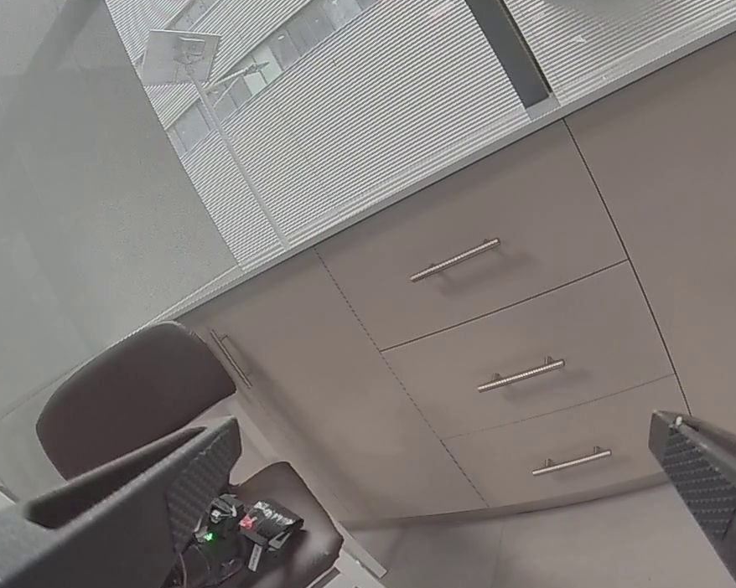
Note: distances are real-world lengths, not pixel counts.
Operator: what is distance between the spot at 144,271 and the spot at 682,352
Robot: About 54.7 inches.
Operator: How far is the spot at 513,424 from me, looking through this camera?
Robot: 29.3 inches from the camera.
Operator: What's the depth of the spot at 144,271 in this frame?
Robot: It's about 51.1 inches away.
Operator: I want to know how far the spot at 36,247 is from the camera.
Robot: About 40.9 inches.
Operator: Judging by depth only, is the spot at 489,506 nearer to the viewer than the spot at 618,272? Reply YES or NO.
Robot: NO
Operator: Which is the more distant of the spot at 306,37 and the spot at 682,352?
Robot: The farther one is the spot at 306,37.
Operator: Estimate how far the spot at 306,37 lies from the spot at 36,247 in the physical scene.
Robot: I'd say 36.6 inches.
